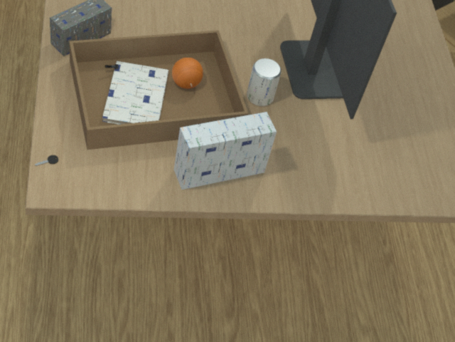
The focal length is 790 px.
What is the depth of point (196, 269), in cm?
265.6
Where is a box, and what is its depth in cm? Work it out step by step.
Position in the image: (223, 149)
Opposite edges: (176, 159), (273, 141)
Size in pixels = √((273 - 176)² + (159 - 141)²) = 99 px
Actual size ≈ 23.3 cm
Depth = focal length · actual size / size in pixels = 790 · 23.3 / 99 = 185.9 cm
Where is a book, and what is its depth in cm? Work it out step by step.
Position in the image: (135, 94)
Opposite edges: (109, 90), (162, 101)
Size in pixels = √((162 - 109)² + (101 - 90)²) = 54 px
Actual size ≈ 13.6 cm
Depth = focal length · actual size / size in pixels = 790 · 13.6 / 54 = 199.0 cm
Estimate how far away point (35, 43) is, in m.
3.182
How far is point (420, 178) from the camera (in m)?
2.015
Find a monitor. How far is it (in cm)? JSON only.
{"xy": [347, 47], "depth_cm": 194.5}
